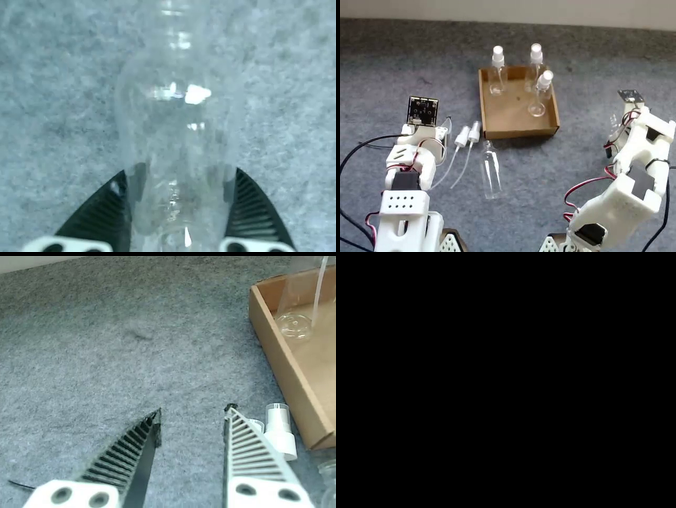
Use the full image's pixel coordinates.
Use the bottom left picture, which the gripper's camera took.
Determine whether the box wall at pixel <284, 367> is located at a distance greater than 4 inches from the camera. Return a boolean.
true

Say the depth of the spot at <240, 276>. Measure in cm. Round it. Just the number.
30

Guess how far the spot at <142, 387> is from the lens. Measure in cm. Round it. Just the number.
24

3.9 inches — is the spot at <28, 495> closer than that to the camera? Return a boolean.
false

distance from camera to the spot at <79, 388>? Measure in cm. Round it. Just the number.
26

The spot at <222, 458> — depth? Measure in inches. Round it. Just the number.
8

